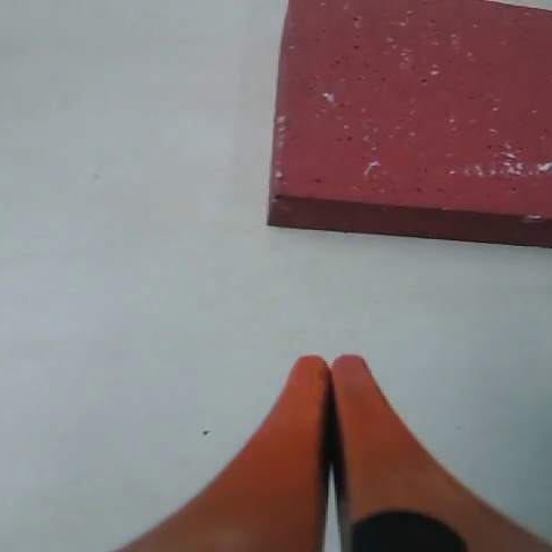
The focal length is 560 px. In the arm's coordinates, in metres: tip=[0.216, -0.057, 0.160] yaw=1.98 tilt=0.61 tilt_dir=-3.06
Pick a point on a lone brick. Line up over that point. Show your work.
Lone brick: at (487, 121)
Where the gripper would land: (251, 385)
Gap right in the image ~ 0.109 m
Gap up in the image ~ 0.130 m
Image right, in the arm's axes = (cos(yaw), sin(yaw)) = (cos(1.98), sin(1.98)) = (-0.398, 0.917)
Image up, in the arm's axes = (-sin(yaw), cos(yaw)) = (-0.917, -0.398)
Move = gap right * image right + gap up * image up = 0.109 * (-0.398, 0.917) + 0.130 * (-0.917, -0.398) = (-0.163, 0.048) m
Target = tip + move = (0.216, -0.057) + (-0.163, 0.048) = (0.053, -0.009) m
Distance to move = sqrt((-0.163)**2 + 0.048**2) = 0.170 m
Lined up before moving (within 0.02 m)? 0.170 >= 0.02, so no
